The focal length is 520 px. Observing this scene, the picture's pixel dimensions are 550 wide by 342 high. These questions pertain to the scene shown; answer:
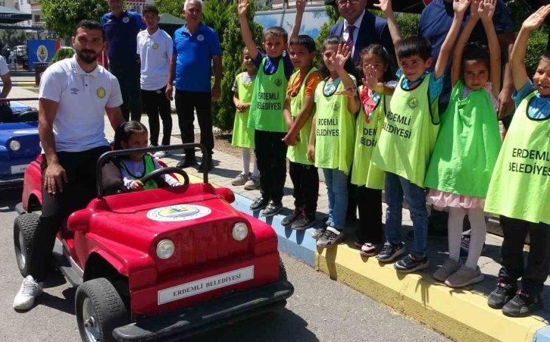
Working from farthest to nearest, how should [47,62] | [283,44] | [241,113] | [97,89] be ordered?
1. [47,62]
2. [241,113]
3. [283,44]
4. [97,89]

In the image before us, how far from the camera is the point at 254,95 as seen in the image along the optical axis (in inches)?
215

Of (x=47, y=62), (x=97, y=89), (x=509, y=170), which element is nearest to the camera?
(x=509, y=170)

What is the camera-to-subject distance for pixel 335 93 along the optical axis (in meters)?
4.26

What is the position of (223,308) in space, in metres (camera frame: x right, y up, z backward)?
(-0.31, -0.83, -3.14)

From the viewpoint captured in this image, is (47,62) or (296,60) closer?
(296,60)

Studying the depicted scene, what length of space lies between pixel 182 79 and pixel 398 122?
4023 mm

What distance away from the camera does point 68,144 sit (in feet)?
13.7

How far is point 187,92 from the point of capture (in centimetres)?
707

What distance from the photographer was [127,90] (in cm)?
824

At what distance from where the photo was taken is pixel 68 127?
4.17m

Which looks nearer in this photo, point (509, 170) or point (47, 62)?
point (509, 170)

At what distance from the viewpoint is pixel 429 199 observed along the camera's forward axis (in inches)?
147

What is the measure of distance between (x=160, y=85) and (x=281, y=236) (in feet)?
12.2

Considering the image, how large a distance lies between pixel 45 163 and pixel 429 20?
10.9ft

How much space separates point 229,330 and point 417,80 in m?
2.19

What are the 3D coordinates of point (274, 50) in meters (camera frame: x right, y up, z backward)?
(0.00, 1.21, -5.17)

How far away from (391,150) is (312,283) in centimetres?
138

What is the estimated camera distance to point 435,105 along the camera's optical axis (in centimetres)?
367

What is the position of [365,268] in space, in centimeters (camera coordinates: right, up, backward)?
(73, -78, -422)

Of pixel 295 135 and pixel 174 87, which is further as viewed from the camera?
pixel 174 87

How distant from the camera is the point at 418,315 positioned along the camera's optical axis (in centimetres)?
377

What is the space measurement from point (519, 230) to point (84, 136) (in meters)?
3.31
